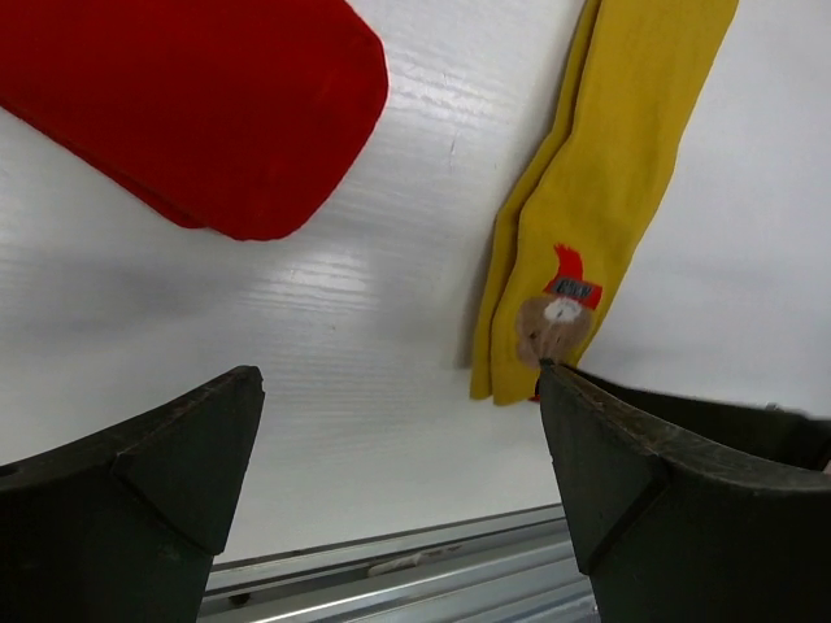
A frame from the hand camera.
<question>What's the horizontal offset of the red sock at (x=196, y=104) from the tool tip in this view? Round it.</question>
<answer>Left by 6 centimeters.</answer>
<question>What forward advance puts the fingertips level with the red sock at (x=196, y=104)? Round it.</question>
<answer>Roughly 5 centimeters.</answer>
